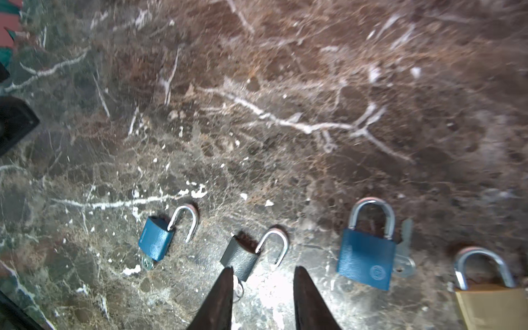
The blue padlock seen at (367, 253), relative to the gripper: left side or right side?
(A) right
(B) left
A

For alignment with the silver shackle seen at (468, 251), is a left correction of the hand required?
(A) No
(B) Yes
A

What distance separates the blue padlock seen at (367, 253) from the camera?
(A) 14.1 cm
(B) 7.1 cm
A

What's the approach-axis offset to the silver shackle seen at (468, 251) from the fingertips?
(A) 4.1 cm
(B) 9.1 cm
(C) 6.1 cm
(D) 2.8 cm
D

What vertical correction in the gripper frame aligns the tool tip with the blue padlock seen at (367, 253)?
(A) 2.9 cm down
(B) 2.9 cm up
A

